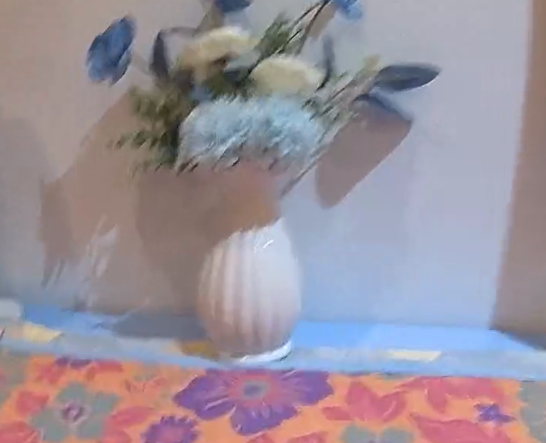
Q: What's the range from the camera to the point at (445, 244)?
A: About 45.8 cm
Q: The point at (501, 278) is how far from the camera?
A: About 45.4 cm
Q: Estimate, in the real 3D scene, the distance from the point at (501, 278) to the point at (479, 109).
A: About 17.9 cm
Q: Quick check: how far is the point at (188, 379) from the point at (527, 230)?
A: About 35.8 cm
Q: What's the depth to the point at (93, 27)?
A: About 47.4 cm
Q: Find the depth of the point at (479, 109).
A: About 42.8 cm
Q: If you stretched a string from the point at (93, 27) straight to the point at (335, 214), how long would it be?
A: About 34.2 cm
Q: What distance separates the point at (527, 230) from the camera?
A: About 44.0 cm
